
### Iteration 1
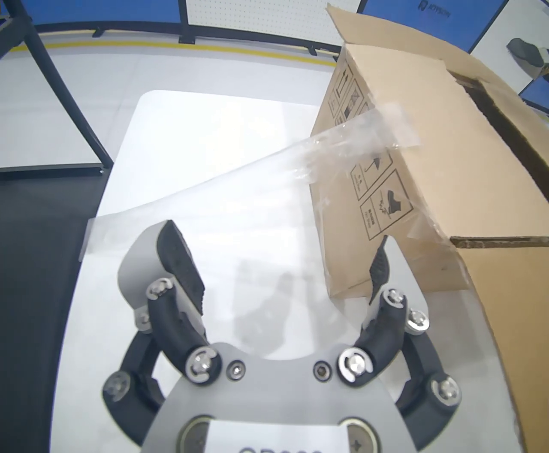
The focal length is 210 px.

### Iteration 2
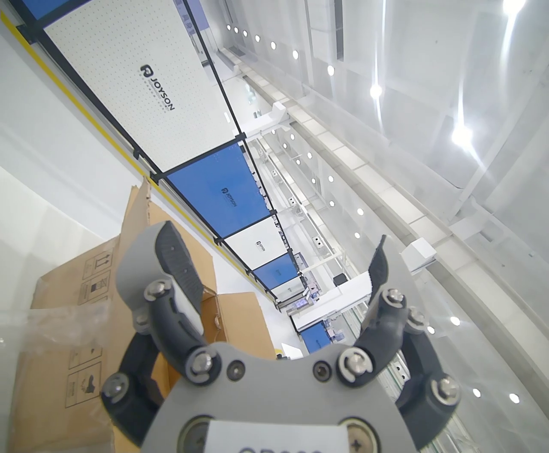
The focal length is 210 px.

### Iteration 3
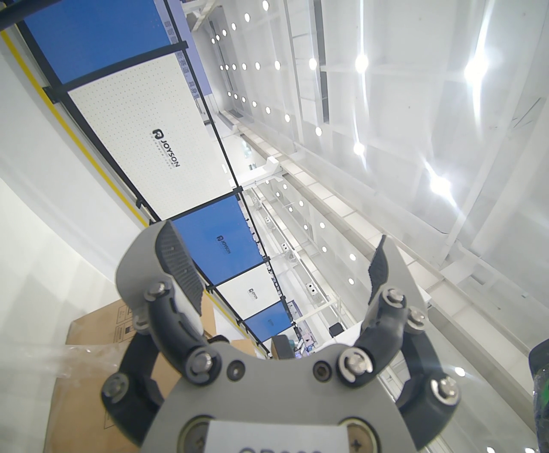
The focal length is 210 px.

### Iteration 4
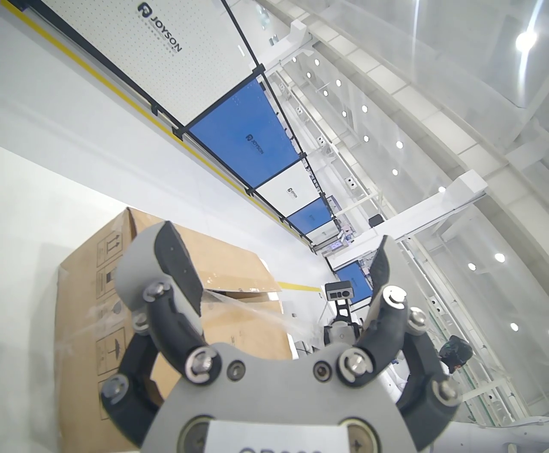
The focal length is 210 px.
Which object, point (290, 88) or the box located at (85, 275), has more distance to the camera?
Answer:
Point (290, 88)
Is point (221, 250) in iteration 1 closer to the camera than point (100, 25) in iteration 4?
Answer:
Yes
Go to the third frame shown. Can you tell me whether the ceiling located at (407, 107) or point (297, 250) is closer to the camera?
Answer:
The ceiling located at (407, 107)
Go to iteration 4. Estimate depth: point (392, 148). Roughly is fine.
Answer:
Approximately 559 cm
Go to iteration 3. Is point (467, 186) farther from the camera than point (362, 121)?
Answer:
No
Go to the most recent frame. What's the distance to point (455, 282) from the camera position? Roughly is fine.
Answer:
Approximately 553 cm
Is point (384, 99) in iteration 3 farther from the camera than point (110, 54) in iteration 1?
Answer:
Yes
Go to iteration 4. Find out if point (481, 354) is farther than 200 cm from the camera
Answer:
Yes
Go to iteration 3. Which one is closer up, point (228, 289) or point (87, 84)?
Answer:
Point (87, 84)
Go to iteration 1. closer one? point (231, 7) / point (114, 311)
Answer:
Point (114, 311)
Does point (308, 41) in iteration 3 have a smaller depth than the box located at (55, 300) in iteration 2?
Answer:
No
